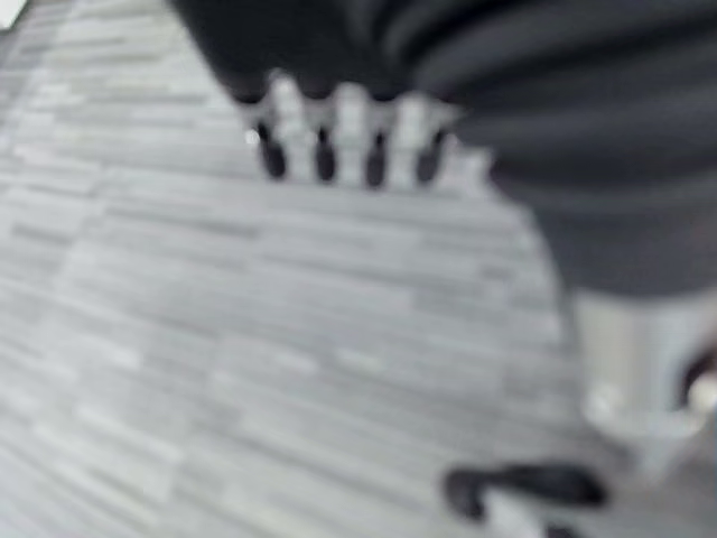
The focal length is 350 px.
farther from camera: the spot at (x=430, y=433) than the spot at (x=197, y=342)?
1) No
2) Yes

1)

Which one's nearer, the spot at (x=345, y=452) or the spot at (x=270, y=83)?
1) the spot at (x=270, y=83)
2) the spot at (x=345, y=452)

1)

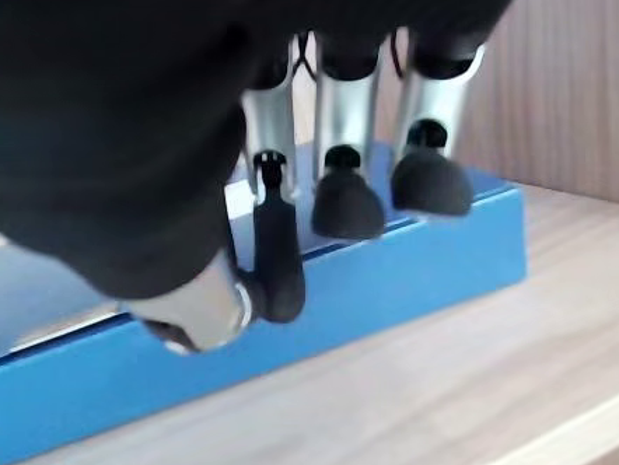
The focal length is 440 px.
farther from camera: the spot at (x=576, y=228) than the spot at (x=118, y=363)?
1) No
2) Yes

2)

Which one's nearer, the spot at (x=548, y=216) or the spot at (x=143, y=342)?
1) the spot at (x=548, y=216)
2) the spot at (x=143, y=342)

2)

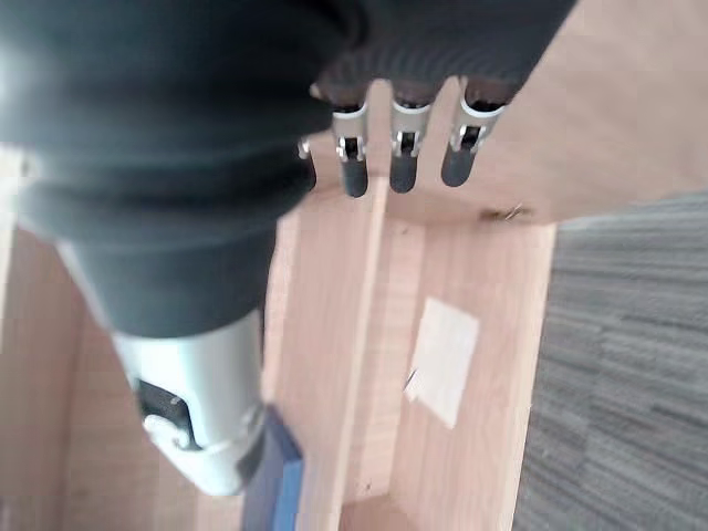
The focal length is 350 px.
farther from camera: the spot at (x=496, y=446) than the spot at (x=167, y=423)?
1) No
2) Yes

2)

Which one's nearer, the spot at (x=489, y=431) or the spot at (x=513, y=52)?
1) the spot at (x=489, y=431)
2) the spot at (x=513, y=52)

2)

